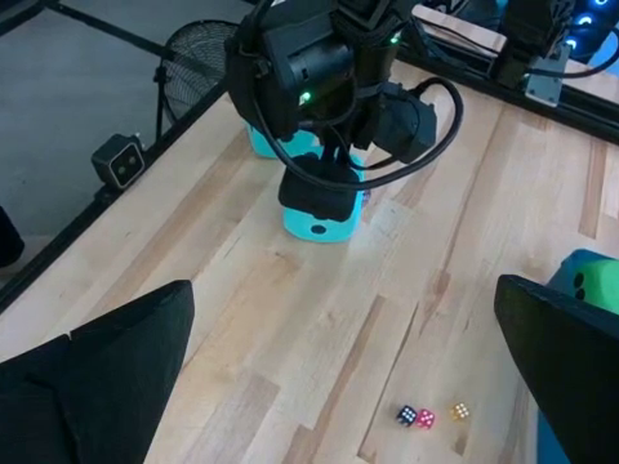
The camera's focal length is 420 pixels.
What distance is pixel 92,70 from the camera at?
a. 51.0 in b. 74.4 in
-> b
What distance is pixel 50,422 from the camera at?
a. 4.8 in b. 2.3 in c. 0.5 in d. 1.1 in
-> b
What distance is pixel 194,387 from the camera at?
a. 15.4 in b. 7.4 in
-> a
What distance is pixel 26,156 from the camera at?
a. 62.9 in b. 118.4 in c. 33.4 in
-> a
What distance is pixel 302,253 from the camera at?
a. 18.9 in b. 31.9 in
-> a
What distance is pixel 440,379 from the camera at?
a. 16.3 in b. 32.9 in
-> a
